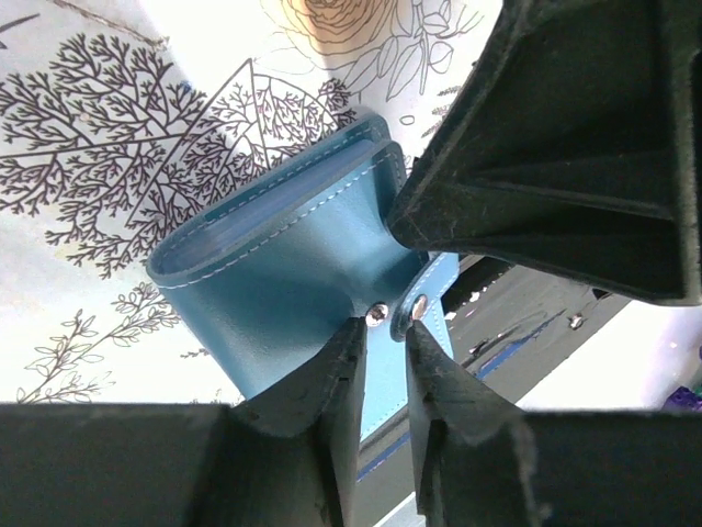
foreground pick, the point at (x=389, y=278) vs the point at (x=13, y=236) ... the point at (x=13, y=236)
far object the point at (x=485, y=101) vs the card holder at (x=274, y=253) ... the card holder at (x=274, y=253)
the point at (x=641, y=443) camera range ... 3.0 centimeters
3D dist the card holder at (x=274, y=253) to the point at (x=485, y=101) ... 6.3 centimeters
true distance the point at (x=30, y=483) to the point at (x=389, y=278) ... 12.4 centimeters
measured depth of the point at (x=434, y=483) ... 6.9 centimeters
the point at (x=30, y=483) distance to camera ... 3.2 centimeters
